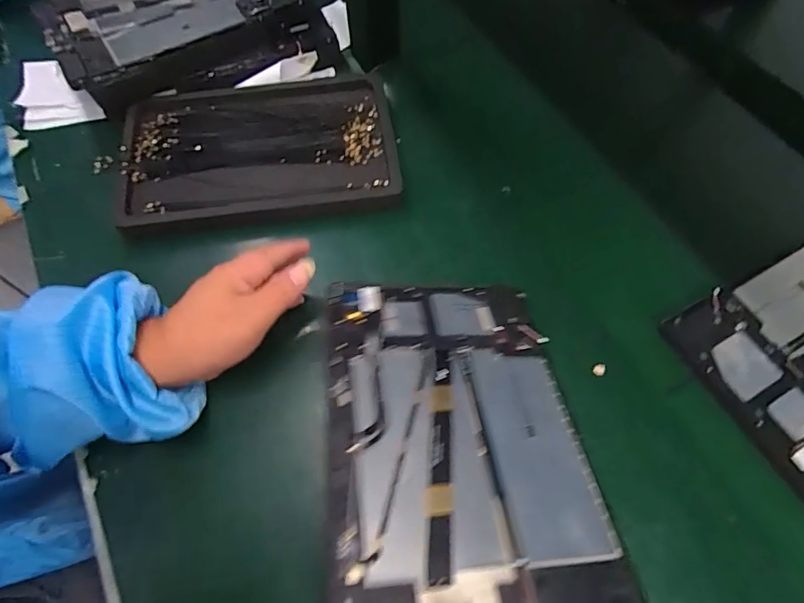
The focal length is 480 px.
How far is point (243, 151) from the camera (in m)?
0.433
